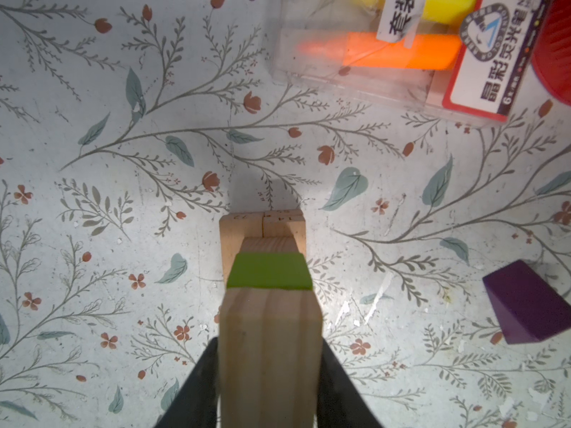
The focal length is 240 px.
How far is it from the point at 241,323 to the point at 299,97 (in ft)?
0.427

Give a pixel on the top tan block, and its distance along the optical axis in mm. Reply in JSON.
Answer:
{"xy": [269, 334], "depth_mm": 66}

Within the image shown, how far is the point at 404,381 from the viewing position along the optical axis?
198mm

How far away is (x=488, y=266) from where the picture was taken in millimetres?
183

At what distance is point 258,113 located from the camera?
0.151m

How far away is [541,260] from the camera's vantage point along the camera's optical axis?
0.604 feet

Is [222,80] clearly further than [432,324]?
No

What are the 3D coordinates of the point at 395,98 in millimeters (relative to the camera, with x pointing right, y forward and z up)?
(67, 154, 66)

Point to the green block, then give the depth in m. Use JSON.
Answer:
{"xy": [269, 271], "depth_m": 0.088}

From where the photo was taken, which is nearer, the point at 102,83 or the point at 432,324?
the point at 102,83

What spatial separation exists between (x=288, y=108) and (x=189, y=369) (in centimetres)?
19.5

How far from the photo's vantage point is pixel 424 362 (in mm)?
196

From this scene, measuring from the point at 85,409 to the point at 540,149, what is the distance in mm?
379

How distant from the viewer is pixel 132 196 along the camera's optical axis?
0.155 m

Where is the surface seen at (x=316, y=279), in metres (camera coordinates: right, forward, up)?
(0.021, 0.176, -0.044)

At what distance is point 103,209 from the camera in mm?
156

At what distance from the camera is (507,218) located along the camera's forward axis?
0.578 ft

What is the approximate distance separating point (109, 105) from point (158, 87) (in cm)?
3.4
